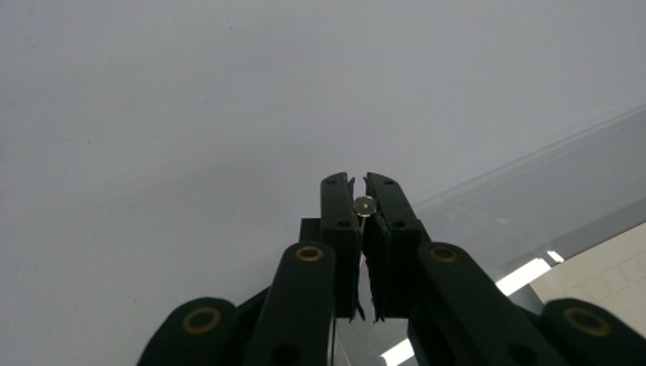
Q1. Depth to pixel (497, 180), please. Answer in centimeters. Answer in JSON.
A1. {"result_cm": 16.5}

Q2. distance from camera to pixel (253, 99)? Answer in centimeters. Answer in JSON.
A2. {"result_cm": 16.5}

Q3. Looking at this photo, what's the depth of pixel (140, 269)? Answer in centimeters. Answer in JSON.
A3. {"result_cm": 13.4}

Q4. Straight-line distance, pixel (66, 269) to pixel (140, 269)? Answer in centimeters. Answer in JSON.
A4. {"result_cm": 2.8}

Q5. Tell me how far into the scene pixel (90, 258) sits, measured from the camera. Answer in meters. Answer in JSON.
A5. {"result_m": 0.133}

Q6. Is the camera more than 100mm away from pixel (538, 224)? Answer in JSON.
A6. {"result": true}

